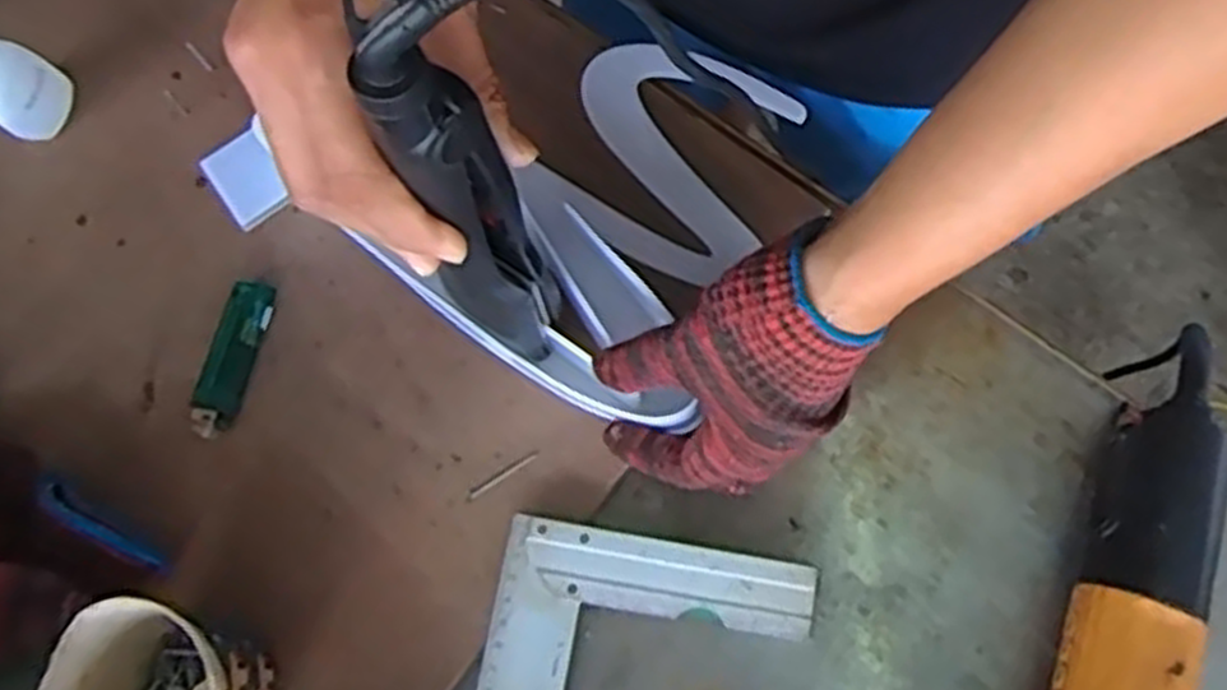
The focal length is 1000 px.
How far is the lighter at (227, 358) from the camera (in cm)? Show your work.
Endpoints: (259, 280), (203, 436)
True span ≈ 8.7 cm
Apparent span = √((259 - 203)² + (436 - 280)²) = 166 px
Distance = focal length · true span / apparent span = 1000 · 8.7 / 166 = 52.4 cm
